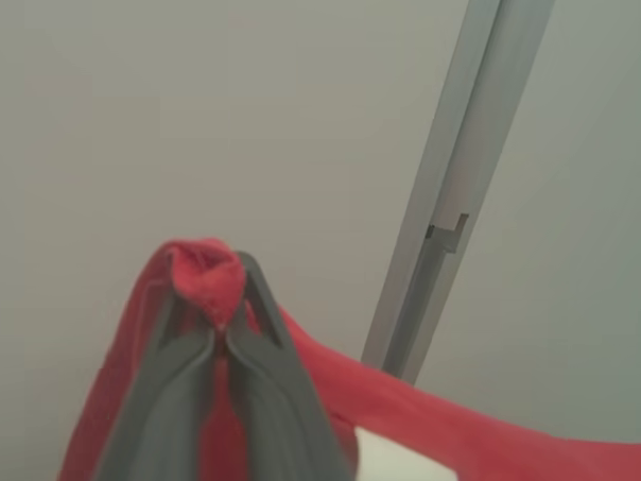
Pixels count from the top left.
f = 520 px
Question: Give the depth of the slim aluminium post near 495,68 relative to the camera. Answer in cm. Use a full sentence.
Answer: The picture puts the slim aluminium post near 495,68 at a depth of 40.9 centimetres.

Question: how far is point 189,204 from point 248,28 in real life
Answer in cm. Use a full sentence.
Answer: A string stretched from point 248,28 to point 189,204 would measure 11.4 centimetres.

Question: If I'm looking through this camera, how far away is point 587,20 (cm)? Use a full sentence.
Answer: The distance between the lens and point 587,20 is 42.5 centimetres.

Question: Estimate how far point 386,103 lies from the slim aluminium post near 495,68 in the physical scene. Answer in cm. Use a full sentence.
Answer: The slim aluminium post near 495,68 and point 386,103 sit about 9.9 centimetres from each other.

